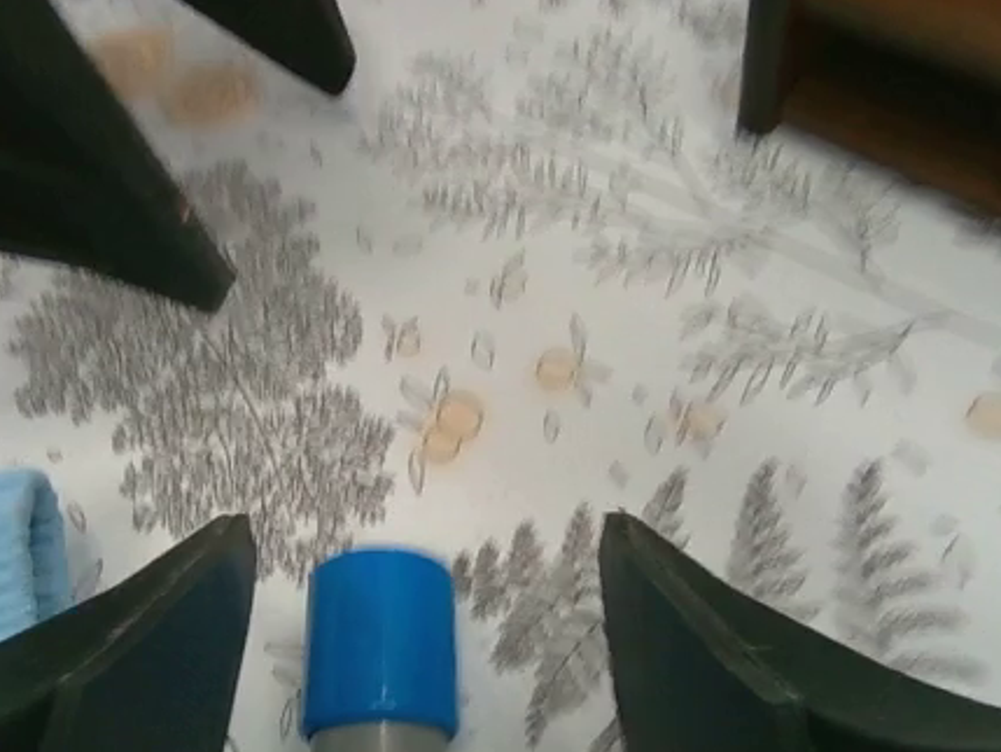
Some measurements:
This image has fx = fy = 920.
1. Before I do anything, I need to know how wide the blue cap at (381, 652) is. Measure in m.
approx. 0.024 meters
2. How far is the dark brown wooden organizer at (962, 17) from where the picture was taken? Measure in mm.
approx. 176 millimeters
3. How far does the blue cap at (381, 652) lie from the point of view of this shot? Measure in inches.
approx. 5.8 inches
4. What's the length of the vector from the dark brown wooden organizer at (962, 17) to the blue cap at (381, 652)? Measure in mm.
approx. 163 millimeters
